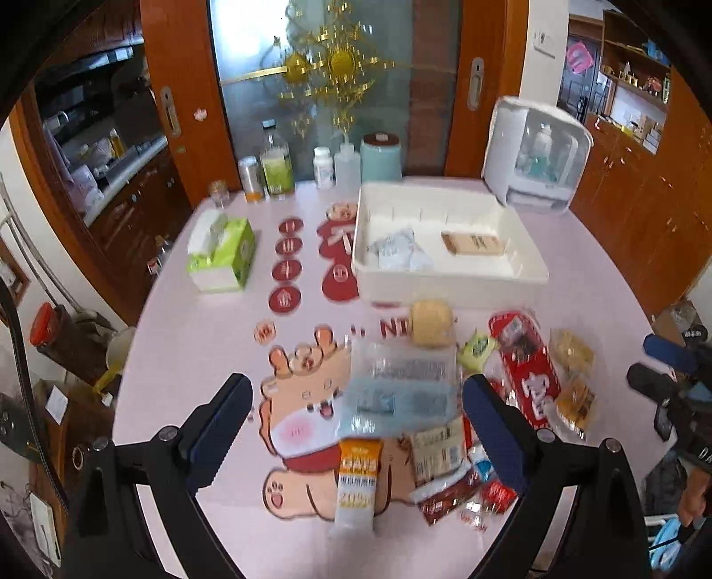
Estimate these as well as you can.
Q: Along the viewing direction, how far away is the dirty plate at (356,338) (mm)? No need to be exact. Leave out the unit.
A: No dirty plate in view.
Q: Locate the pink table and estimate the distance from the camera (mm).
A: (187,356), 379 millimeters
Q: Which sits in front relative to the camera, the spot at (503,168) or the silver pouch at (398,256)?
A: silver pouch at (398,256)
